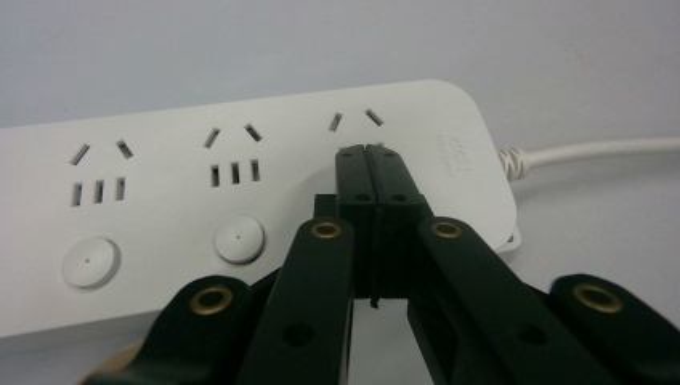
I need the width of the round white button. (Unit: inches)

The true width of the round white button is 0.6 inches.

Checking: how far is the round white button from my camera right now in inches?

The estimated depth of the round white button from the camera is 4.0 inches.

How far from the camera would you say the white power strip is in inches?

The white power strip appears at a camera distance of 4.3 inches.

